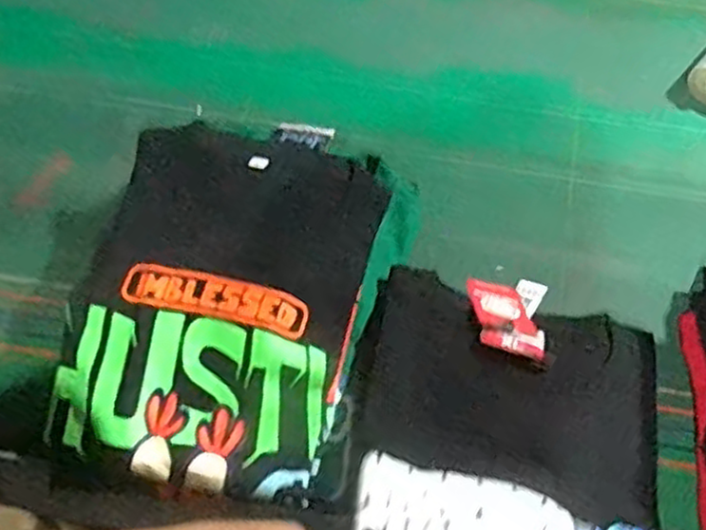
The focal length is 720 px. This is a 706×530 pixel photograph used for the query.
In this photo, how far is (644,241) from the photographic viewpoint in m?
0.70

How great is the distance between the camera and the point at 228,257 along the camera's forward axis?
57.9cm

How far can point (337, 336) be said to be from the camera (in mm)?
561

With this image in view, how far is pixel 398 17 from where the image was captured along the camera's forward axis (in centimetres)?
81.8

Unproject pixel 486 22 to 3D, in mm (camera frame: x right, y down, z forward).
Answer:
(156, -283, 823)

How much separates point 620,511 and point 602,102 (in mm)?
444

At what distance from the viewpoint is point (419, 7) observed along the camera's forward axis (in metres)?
0.83

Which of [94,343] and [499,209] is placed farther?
[499,209]

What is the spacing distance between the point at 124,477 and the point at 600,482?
0.38 meters

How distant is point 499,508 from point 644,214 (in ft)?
1.22

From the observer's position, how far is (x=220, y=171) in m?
0.59

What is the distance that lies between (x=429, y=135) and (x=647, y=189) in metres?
0.23

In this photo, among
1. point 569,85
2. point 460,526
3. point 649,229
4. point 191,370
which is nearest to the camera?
point 460,526

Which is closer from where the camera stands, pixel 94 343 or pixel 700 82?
pixel 94 343

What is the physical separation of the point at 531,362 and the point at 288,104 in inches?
14.68

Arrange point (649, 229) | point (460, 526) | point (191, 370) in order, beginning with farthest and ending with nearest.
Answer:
point (649, 229)
point (191, 370)
point (460, 526)

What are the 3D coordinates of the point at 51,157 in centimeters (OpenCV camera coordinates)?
(-29.4, -10.6, 72.9)

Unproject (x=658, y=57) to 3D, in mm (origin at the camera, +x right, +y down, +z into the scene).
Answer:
(341, -232, 775)

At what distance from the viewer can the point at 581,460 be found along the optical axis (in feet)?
1.74

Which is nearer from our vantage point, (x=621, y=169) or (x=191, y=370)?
(x=191, y=370)

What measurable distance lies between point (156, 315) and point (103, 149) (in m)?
0.26

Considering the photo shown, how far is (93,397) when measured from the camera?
55.2 centimetres

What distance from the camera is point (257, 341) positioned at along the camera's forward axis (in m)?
0.53
